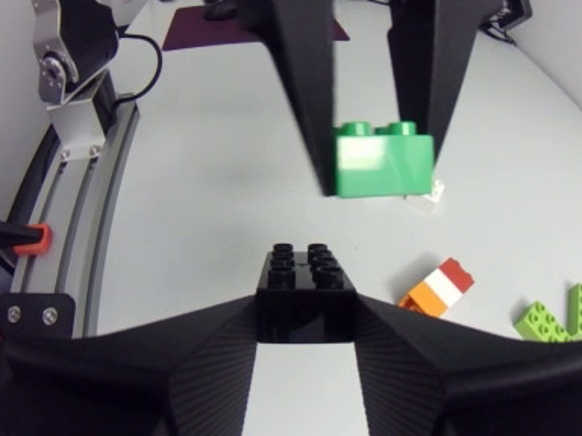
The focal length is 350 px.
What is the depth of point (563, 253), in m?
0.329
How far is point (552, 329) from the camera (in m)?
0.250
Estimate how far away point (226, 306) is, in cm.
8.5
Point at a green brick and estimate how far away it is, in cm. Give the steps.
Position in the image: (382, 156)
Edge pixels: (383, 128), (385, 195)
Apparent size = sqrt((385 - 383)^2 + (195 - 128)^2) = 67 px
Actual size ≈ 2.1 cm
Depth = focal length * actual size / apparent size = 350 * 2.1 / 67 = 11.0 cm
